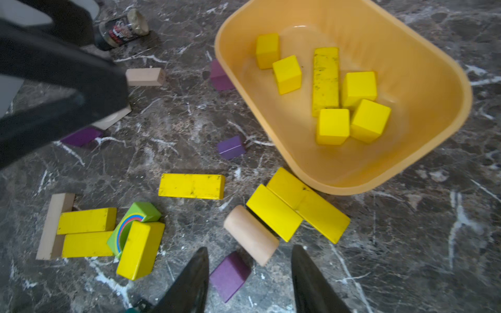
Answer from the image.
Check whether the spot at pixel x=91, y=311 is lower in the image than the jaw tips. yes
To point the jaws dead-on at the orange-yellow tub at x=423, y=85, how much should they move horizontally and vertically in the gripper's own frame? right by 17.3 cm and up by 6.8 cm
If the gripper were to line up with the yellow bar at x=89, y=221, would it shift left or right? left
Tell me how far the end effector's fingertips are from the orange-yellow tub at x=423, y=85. approx. 22.3 cm
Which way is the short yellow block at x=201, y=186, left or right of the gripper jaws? left
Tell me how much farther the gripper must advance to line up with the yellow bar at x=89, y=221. approx. 12.3 cm
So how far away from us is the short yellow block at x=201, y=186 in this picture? approx. 23.0 cm
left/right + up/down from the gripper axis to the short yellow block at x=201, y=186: left by 6.5 cm and down by 4.9 cm
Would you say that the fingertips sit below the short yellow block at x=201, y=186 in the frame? yes
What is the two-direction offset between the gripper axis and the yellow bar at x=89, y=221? left by 23.3 cm and down by 10.6 cm
